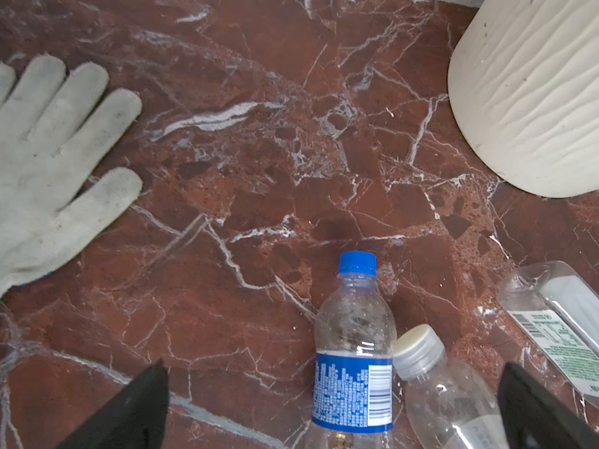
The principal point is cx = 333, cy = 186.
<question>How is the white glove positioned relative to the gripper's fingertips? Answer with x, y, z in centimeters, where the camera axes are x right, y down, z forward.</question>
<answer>(-24.8, -5.7, 17.5)</answer>
